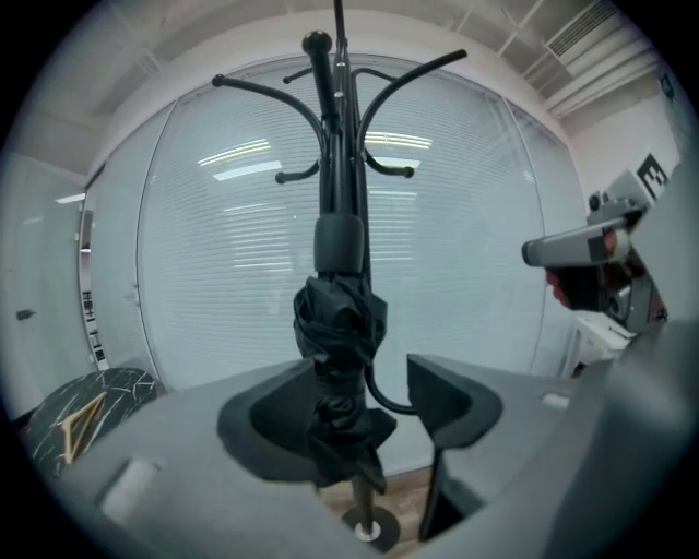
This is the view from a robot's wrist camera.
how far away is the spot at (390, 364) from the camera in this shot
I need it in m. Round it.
around 0.61 m
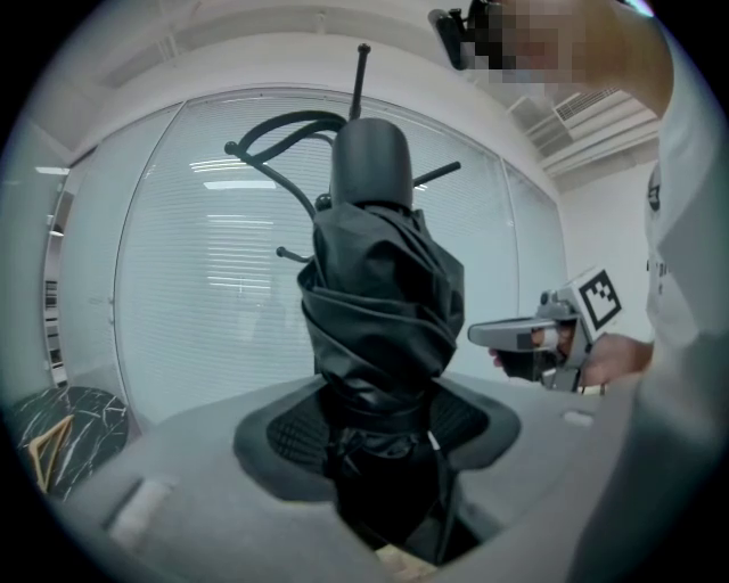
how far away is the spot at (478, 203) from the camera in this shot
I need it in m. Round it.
around 0.86 m
